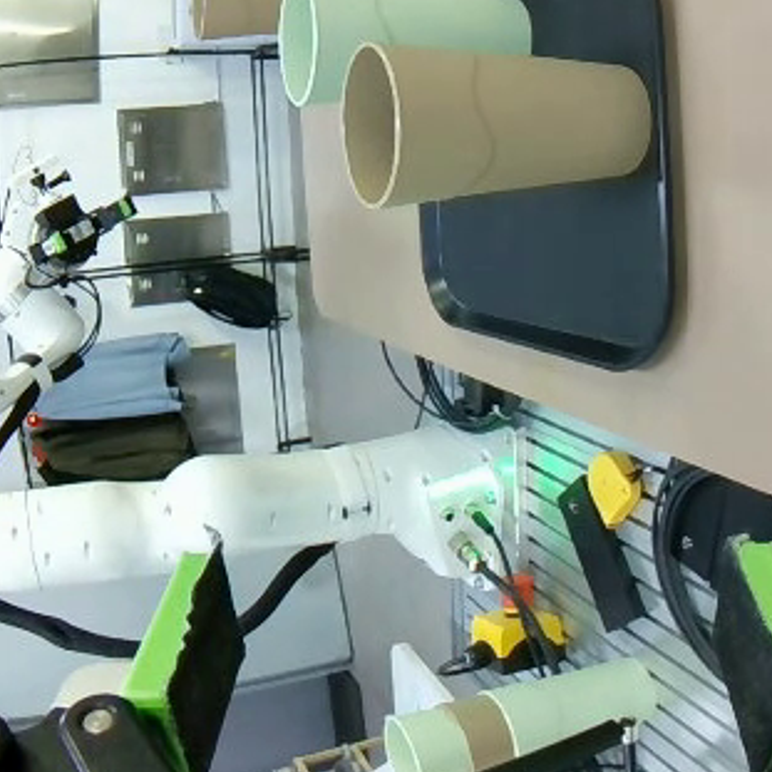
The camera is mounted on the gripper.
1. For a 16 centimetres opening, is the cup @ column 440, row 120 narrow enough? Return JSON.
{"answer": true}
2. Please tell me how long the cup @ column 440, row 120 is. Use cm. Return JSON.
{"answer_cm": 17.2}
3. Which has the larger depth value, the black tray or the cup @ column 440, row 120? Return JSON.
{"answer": "black tray"}
